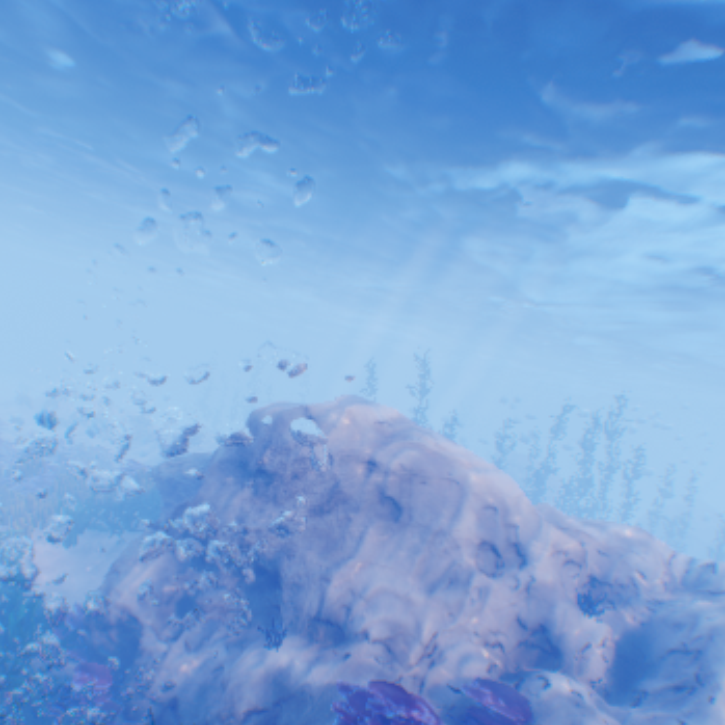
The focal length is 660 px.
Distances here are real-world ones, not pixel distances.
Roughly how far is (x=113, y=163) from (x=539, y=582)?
930 inches

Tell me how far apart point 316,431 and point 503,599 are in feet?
13.9

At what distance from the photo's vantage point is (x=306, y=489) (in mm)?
11476

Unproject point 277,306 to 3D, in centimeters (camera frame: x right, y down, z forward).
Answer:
(-846, -502, 6507)

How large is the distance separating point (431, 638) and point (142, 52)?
1503 centimetres

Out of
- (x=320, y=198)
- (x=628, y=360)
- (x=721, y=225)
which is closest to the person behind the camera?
(x=721, y=225)

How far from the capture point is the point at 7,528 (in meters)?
17.3

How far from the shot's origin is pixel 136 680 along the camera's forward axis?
10.4 m

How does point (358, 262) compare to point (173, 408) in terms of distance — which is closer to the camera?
point (358, 262)

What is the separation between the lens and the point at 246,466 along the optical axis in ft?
39.5

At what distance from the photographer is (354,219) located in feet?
91.9

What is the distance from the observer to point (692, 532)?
1652 inches

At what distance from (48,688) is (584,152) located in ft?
54.7

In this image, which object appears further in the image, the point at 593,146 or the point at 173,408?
the point at 173,408

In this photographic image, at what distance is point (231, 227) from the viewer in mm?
34209

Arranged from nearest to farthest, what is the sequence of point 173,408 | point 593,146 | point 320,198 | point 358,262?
point 593,146 → point 320,198 → point 358,262 → point 173,408

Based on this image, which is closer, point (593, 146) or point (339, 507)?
point (339, 507)

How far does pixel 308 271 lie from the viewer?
4212 cm

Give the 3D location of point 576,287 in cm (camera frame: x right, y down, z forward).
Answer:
(962, -314, 3201)

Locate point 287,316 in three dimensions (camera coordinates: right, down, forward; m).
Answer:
(-8.36, -4.51, 72.92)

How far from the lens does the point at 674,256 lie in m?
24.5

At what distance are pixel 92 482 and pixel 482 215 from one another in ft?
53.6

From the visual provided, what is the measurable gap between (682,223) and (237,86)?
43.7 feet
